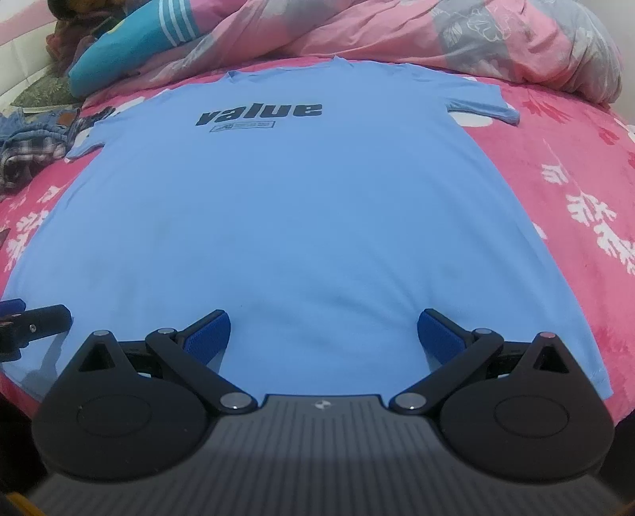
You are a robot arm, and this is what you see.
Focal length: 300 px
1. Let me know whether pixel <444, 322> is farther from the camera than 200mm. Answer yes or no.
no
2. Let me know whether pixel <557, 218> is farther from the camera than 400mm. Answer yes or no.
no
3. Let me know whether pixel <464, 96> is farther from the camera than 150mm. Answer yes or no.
yes
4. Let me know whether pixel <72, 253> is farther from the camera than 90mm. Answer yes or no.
yes
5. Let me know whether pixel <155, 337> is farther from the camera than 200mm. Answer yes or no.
no
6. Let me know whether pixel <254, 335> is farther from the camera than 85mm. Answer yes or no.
yes
